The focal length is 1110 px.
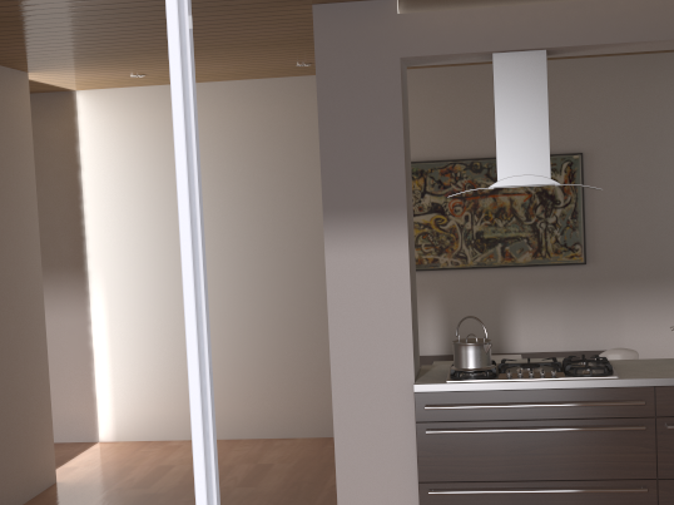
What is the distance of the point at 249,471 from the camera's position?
7396 millimetres

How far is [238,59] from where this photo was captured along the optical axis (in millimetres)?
7095

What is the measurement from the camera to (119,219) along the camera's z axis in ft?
27.8

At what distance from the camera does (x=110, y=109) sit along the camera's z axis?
843cm

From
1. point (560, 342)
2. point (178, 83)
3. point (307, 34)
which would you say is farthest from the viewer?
point (560, 342)

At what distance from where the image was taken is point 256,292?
27.4 feet

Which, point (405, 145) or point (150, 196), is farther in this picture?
point (150, 196)

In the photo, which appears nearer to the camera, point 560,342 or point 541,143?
point 541,143

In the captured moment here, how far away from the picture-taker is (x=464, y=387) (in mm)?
5155

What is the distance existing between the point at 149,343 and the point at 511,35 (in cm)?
439

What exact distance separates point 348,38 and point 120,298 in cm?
395

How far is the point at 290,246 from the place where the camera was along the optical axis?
8297mm

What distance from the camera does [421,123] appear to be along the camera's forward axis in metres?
8.12

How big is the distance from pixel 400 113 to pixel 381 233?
57 centimetres

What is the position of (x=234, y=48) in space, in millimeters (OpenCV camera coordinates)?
(-600, -1199, 6572)

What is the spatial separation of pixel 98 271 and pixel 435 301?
258 centimetres

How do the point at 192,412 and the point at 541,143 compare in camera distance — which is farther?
the point at 541,143

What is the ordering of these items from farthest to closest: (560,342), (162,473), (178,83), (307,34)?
(560,342), (162,473), (307,34), (178,83)

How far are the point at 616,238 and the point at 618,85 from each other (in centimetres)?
109

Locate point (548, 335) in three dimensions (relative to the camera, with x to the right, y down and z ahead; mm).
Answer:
(1538, 603, 8067)

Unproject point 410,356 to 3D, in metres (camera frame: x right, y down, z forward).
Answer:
(0.35, 0.49, 5.26)

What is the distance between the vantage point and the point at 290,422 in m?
8.38

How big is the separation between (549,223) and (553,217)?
52 mm
